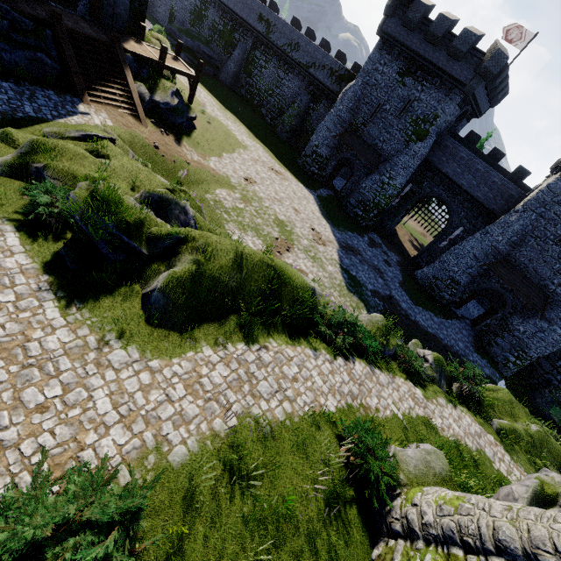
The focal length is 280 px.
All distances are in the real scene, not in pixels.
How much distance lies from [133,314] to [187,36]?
47.2 metres

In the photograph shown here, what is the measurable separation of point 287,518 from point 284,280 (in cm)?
717

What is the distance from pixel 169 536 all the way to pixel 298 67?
4344cm

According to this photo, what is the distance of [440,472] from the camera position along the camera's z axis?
7.97 m

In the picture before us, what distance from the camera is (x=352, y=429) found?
8289 mm

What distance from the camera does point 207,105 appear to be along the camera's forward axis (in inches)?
1212

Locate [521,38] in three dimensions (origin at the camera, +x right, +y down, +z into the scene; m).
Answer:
(23.29, -23.46, 27.16)

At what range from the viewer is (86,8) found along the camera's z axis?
1903 cm

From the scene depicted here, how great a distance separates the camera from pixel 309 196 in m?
28.5

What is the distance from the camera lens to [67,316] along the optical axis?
23.2ft

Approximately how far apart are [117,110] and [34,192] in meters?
11.1

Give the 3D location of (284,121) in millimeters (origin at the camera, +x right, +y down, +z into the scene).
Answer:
(512, -20667, 36438)

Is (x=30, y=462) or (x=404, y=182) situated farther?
(x=404, y=182)

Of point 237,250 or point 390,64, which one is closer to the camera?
point 237,250

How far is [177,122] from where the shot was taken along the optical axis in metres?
21.0

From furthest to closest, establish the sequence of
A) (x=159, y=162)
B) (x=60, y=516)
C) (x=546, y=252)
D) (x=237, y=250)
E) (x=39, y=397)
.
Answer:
(x=546, y=252) > (x=159, y=162) > (x=237, y=250) > (x=39, y=397) > (x=60, y=516)

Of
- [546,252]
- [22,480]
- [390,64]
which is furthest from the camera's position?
[390,64]

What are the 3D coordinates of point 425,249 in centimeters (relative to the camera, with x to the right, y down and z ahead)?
(1626, -349, 3144)

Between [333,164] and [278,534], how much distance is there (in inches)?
1300

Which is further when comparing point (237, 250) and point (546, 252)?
point (546, 252)

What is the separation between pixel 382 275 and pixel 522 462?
15.2m

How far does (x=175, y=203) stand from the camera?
37.8ft

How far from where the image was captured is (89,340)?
6910 mm
